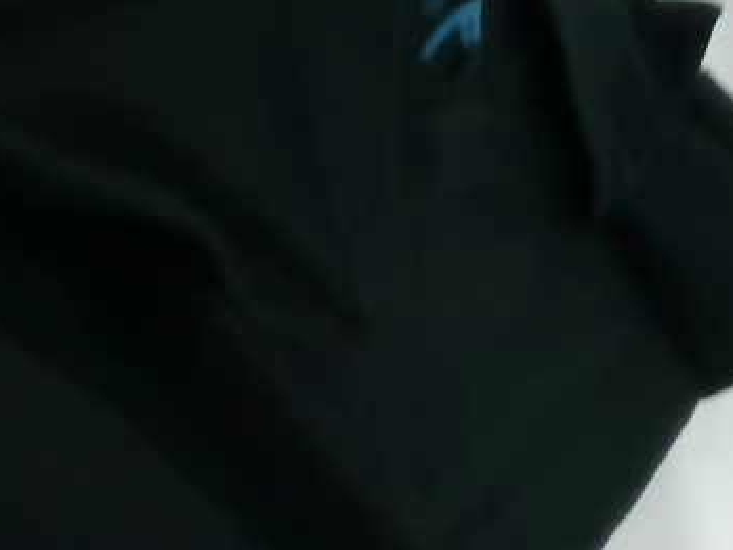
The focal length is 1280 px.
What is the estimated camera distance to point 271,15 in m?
0.308

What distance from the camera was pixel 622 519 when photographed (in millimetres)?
420

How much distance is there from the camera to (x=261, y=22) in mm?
303

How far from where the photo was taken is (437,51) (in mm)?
379

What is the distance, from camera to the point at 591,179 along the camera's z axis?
45.8 centimetres

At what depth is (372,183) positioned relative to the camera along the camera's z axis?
0.334m

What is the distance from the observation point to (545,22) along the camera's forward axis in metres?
0.443

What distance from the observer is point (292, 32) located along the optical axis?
0.314 meters

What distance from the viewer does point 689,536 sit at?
472mm
